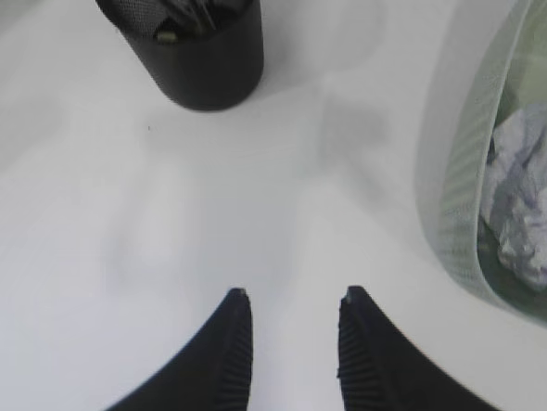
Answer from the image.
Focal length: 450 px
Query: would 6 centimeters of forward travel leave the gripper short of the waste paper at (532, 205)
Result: Yep
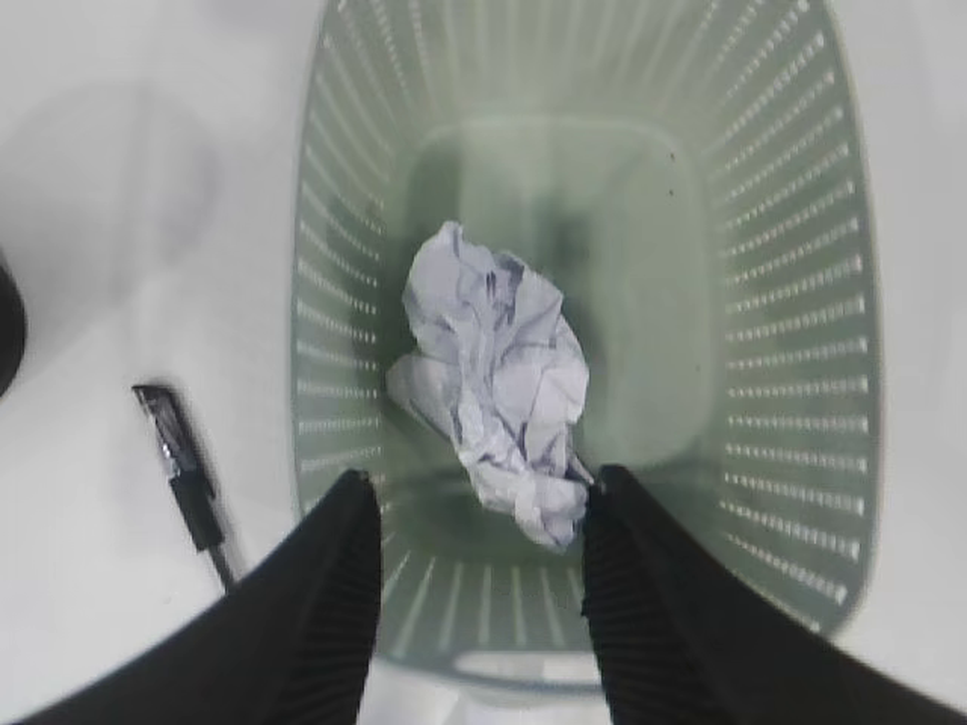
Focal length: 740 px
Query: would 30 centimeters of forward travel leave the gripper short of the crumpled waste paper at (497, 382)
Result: Nope
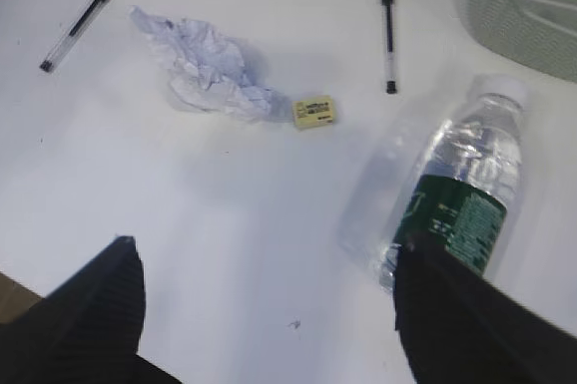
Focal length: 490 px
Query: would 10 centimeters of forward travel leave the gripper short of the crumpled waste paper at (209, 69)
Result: Yep
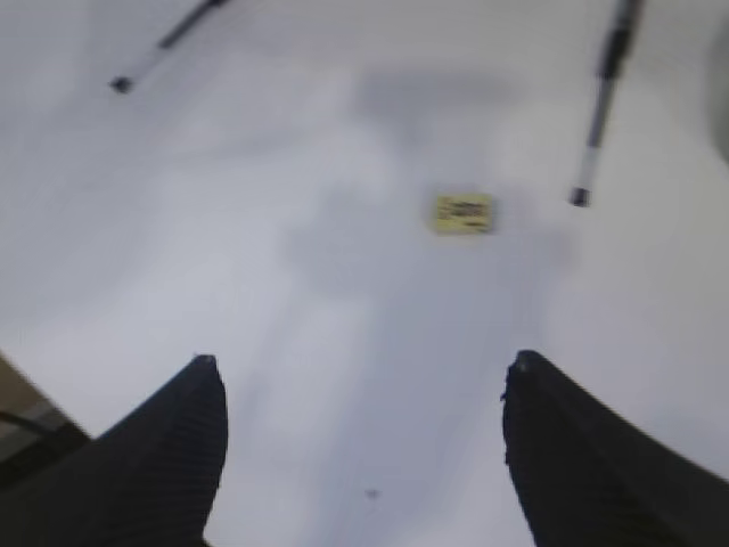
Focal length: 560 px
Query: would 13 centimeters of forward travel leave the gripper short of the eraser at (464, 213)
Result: Yep
